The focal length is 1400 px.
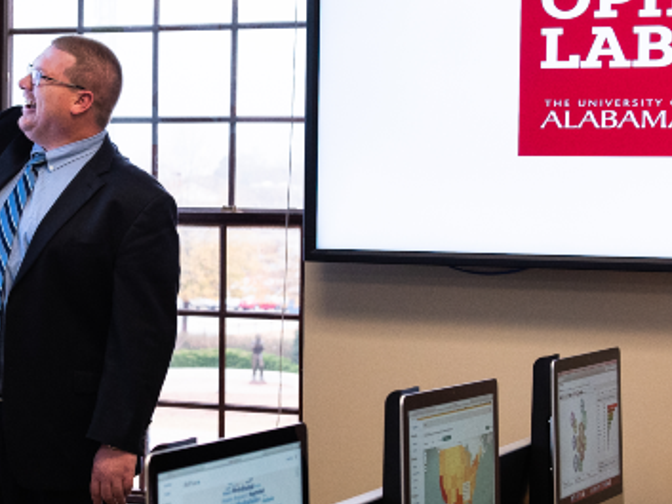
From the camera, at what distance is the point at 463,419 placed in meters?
2.45

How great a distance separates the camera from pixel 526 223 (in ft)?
11.7

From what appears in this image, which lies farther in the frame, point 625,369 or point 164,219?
point 625,369

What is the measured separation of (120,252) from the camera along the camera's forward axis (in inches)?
113

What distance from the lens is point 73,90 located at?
2904 millimetres

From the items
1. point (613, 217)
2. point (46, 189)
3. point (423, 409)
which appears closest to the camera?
point (423, 409)

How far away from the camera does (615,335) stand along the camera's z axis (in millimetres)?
3622

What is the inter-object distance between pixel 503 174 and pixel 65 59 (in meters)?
1.20

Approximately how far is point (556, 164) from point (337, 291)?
0.66m

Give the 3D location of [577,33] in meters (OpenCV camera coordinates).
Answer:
(0.58, -0.53, 3.55)

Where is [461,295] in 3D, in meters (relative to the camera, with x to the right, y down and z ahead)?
(0.32, 0.11, 3.68)

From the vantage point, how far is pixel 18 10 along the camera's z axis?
4060mm

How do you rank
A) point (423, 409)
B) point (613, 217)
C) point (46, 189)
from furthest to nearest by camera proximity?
point (613, 217)
point (46, 189)
point (423, 409)

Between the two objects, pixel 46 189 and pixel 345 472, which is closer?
pixel 46 189

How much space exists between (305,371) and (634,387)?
2.74ft

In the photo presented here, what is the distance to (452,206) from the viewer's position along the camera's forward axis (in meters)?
3.59

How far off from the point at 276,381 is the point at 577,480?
111 cm

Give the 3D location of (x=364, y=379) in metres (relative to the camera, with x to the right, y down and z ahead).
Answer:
(0.07, 0.34, 3.74)

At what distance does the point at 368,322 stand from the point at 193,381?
0.59 metres

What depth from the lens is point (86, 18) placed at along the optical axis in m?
4.00

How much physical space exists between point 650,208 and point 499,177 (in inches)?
14.2

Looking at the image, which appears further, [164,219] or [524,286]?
[524,286]

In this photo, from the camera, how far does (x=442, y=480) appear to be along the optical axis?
238 cm
